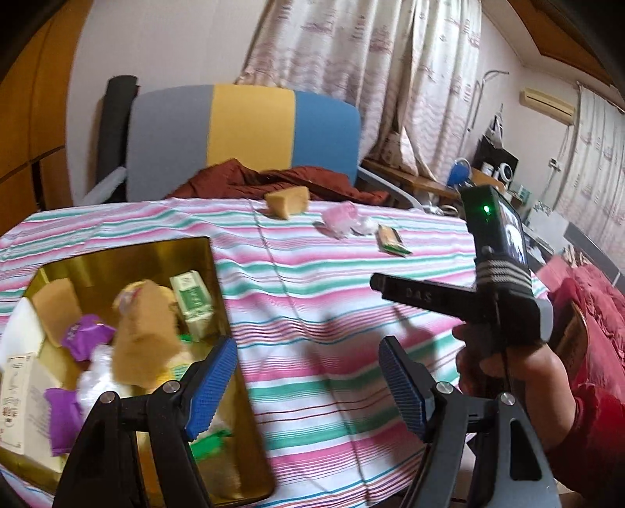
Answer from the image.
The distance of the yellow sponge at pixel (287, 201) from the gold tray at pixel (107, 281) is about 34.6 cm.
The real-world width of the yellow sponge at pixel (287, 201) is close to 5.4 cm.
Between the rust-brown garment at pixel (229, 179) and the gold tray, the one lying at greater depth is the rust-brown garment.
